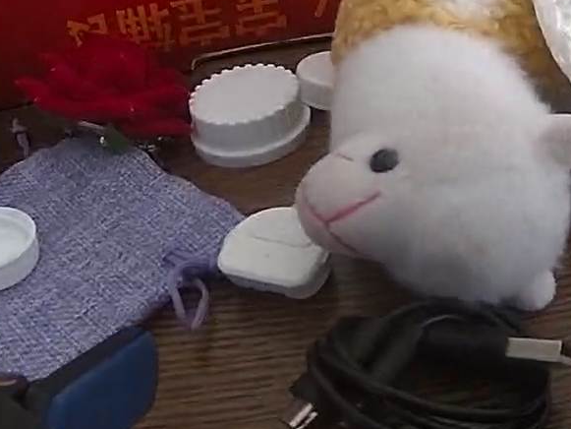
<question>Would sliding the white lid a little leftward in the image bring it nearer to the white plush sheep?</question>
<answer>no</answer>
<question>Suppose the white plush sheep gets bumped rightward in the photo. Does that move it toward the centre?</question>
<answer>no</answer>
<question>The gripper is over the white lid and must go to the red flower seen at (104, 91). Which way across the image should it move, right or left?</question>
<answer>left</answer>
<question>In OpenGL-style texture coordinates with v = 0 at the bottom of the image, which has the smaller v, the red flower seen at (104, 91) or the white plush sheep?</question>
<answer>the white plush sheep</answer>
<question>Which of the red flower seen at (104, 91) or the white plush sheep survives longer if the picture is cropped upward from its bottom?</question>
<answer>the red flower</answer>
